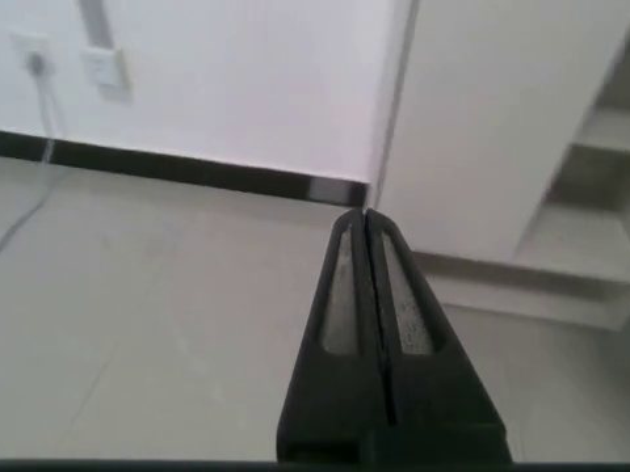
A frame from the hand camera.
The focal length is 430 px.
Input: The surface at (x=11, y=379) is how far from the surface at (x=211, y=205)? I need it in cm.
Output: It comes to 50.3 centimetres.
Input: The surface at (x=187, y=340) is how far from the surface at (x=168, y=42)? I need it in cm.
Output: It comes to 58.6 centimetres.
Input: The surface at (x=609, y=442) is how far from the surface at (x=558, y=114)? I need it in cm.
Output: It comes to 54.6 centimetres.
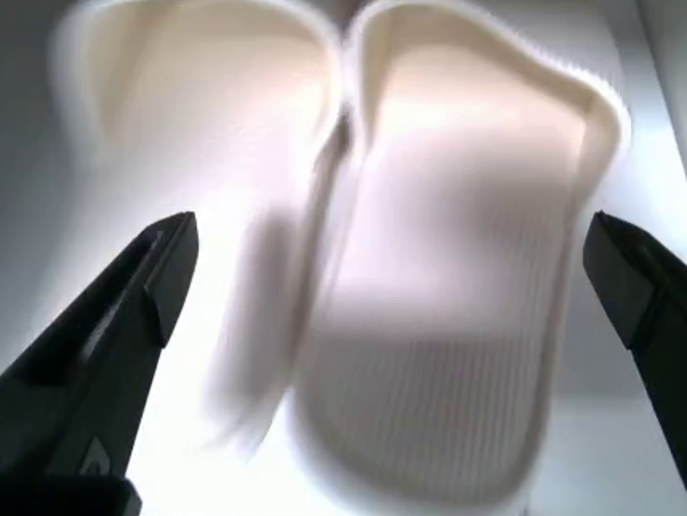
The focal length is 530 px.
Input: The surface at (x=646, y=318) is how far from the surface at (x=108, y=351)? I need it in cm.
Output: It comes to 9.6 centimetres.
Input: The surface at (x=343, y=460) is how far from the surface at (x=18, y=60)? I need it in cm.
Output: It comes to 18.1 centimetres.
Input: The surface at (x=104, y=212) is how far from the surface at (x=82, y=383)? I need it in cm.
Output: It comes to 10.1 centimetres.
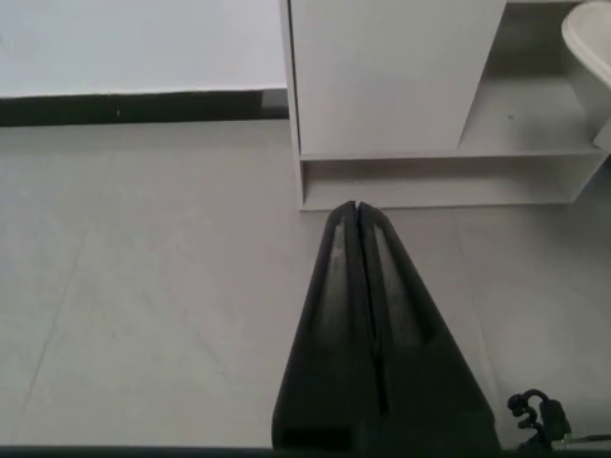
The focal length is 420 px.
Input: The surface at (x=523, y=284) is how far from the surface at (x=171, y=204)? I need it in cm.
Output: It comes to 66.3 centimetres.
Input: The surface at (x=251, y=291) is how far from the surface at (x=228, y=146)? I need it in cm.
Output: It comes to 34.2 centimetres.
Input: The surface at (x=17, y=96) is how far from the surface at (x=546, y=197)? I need it in cm.
Output: It comes to 109.6 centimetres.
